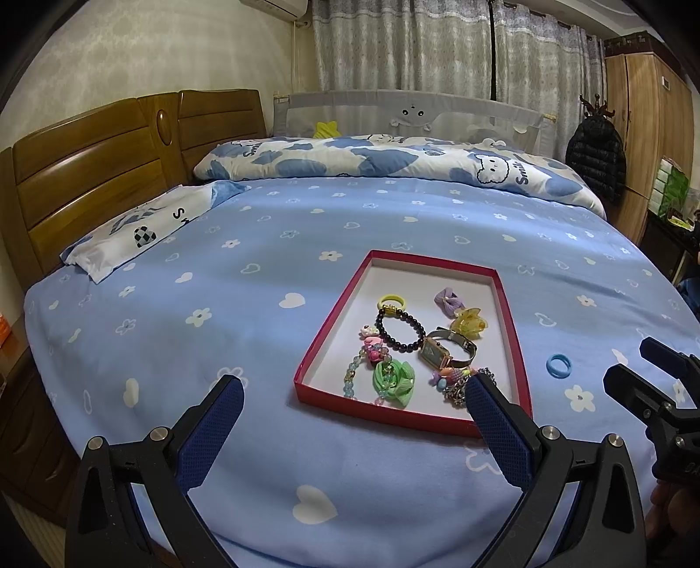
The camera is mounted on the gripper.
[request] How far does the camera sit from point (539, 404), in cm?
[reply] Roughly 23 centimeters.
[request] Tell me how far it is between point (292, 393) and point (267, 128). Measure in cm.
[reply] Roughly 193 centimeters.
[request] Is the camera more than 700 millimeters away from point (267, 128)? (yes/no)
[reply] Yes.
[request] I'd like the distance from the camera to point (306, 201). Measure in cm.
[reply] Roughly 79 centimeters.
